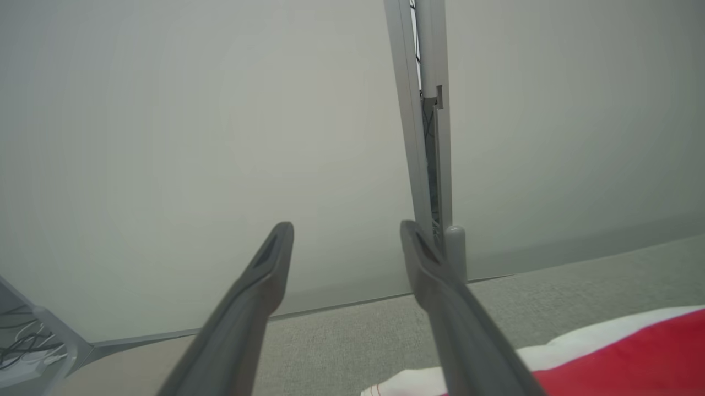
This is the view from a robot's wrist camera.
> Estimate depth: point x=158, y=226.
About 48.9 centimeters from the camera.
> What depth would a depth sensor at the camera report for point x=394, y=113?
The camera is 39.2 centimeters from point x=394, y=113.
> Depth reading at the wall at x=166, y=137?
The camera is 40.1 centimeters from the wall at x=166, y=137.
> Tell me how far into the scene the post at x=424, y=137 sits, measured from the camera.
About 42.1 centimeters.
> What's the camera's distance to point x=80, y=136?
Depth: 39.7 centimeters.
